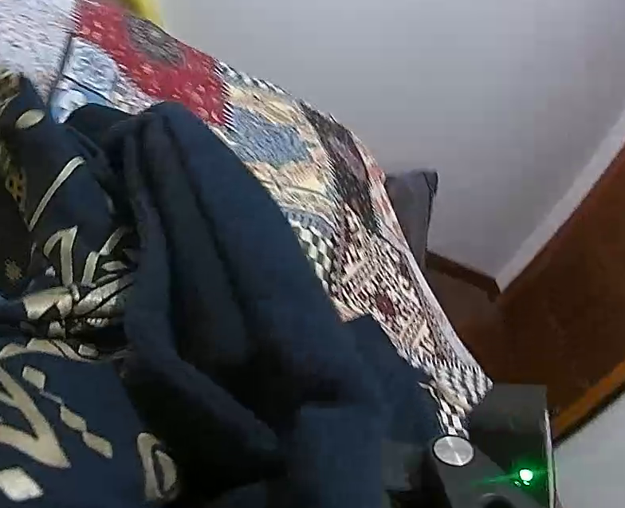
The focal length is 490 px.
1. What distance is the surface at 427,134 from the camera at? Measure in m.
The surface at 427,134 sits about 1.70 m away.
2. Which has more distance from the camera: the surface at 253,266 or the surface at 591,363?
The more distant is the surface at 591,363.
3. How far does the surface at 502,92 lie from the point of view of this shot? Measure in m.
It's roughly 1.66 m from the lens.
